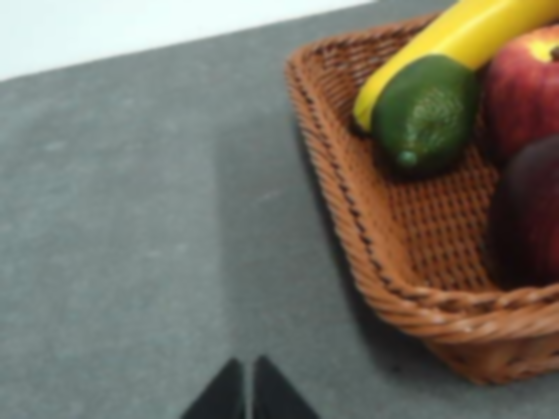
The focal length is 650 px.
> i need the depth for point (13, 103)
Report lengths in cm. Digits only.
63.9
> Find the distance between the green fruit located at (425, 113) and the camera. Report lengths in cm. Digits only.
34.6
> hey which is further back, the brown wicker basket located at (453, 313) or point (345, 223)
point (345, 223)
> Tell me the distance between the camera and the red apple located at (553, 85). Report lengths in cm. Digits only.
31.5
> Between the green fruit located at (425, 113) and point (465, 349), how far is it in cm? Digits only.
14.8
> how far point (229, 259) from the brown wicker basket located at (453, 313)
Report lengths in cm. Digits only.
16.6
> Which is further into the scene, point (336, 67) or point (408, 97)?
point (336, 67)
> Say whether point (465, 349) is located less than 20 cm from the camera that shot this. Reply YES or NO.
NO
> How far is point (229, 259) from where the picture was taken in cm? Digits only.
35.5
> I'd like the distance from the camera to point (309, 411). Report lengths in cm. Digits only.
9.9
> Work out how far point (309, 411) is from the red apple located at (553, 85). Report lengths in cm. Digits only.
26.4
